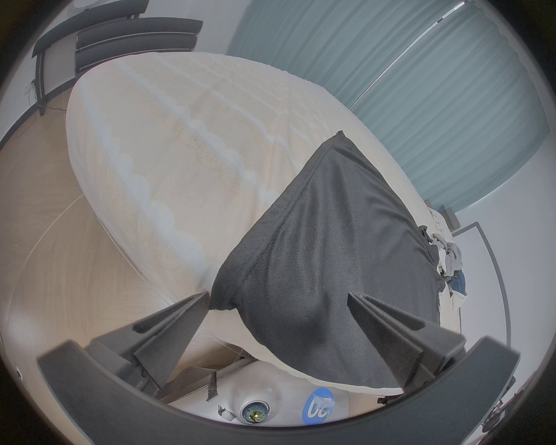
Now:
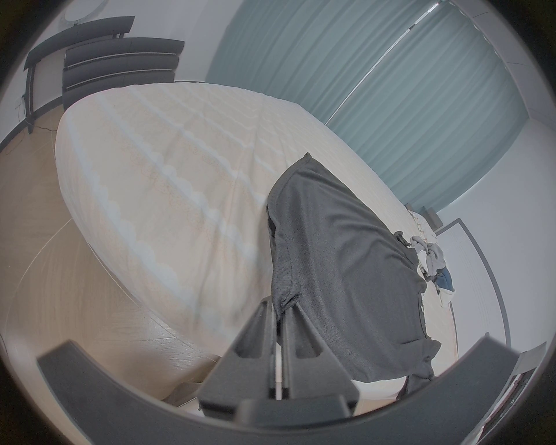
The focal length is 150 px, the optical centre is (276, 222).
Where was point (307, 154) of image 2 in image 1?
[341, 132]
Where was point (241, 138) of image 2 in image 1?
[274, 106]
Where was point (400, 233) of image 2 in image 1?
[424, 227]
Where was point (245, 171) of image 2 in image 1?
[282, 136]
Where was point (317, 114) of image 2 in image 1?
[341, 99]
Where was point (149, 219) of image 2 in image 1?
[169, 174]
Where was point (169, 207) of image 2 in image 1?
[196, 162]
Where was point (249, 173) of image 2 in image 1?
[286, 140]
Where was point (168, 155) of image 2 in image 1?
[196, 110]
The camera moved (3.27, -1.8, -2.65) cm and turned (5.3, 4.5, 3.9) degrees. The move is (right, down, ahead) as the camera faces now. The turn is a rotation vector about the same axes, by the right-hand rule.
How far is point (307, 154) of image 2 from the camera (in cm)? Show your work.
Same point in image 1: (341, 132)
Lens distortion: too large to triangulate
Estimated depth ≈ 37.5 cm
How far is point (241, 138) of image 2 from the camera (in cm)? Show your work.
Same point in image 1: (274, 106)
Lens distortion: too large to triangulate
Estimated depth ≈ 26.9 cm
